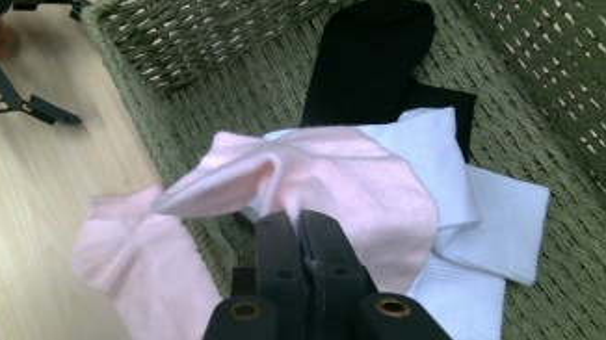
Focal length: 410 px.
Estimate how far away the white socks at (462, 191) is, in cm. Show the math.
Physical span ≈ 15.0 cm
Opposite edges: (438, 108), (501, 326)
Apparent span = sqrt((501 - 438)^2 + (326 - 108)^2) = 227 px
Depth = focal length * physical span / apparent span = 410 * 15.0 / 227 = 27.1 cm
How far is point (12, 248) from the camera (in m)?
0.325
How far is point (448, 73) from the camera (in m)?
0.300
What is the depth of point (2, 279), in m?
0.321
